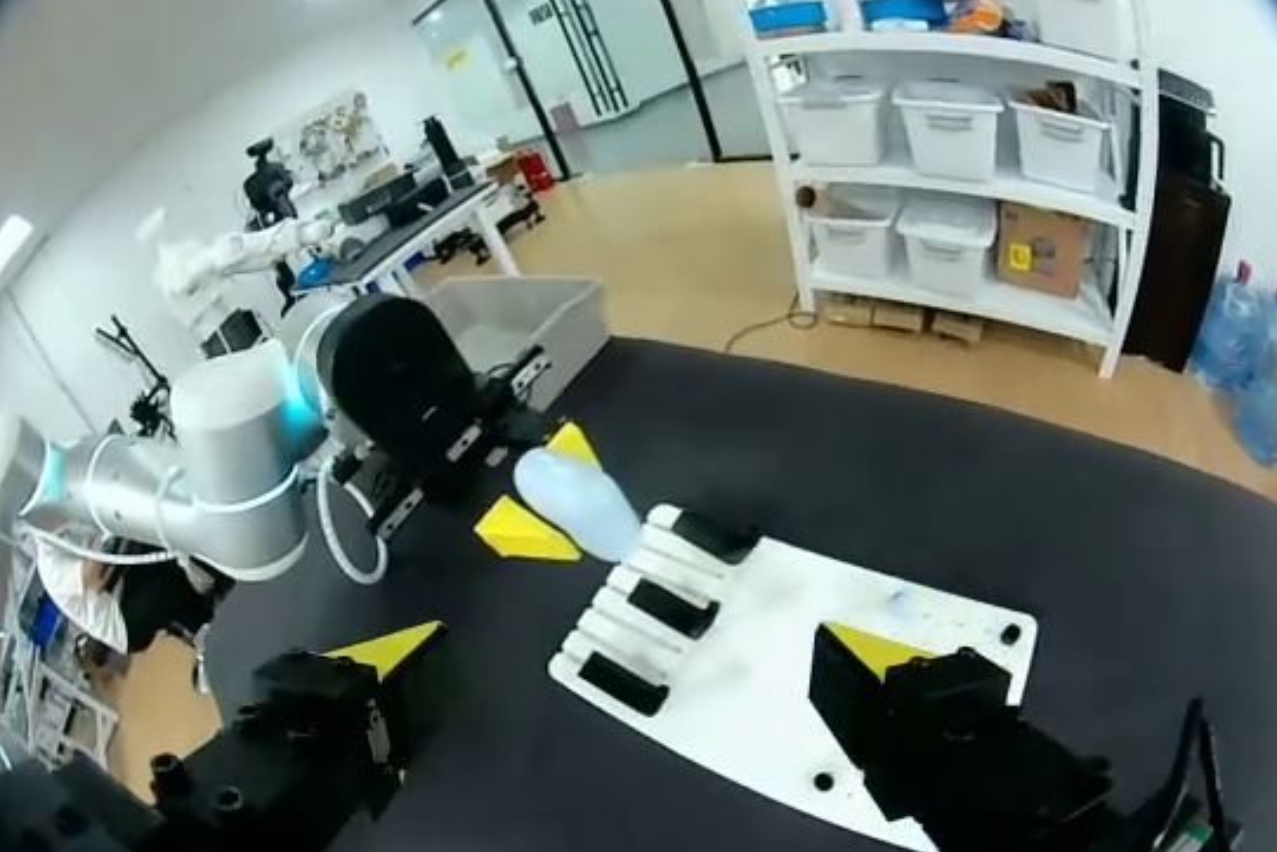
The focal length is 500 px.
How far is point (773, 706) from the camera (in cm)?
26.5
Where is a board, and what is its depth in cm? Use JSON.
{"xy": [773, 697], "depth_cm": 26.9}
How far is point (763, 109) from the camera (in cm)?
120.0
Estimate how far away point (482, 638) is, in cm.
36.2
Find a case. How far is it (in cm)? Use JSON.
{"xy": [572, 503], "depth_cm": 18.2}
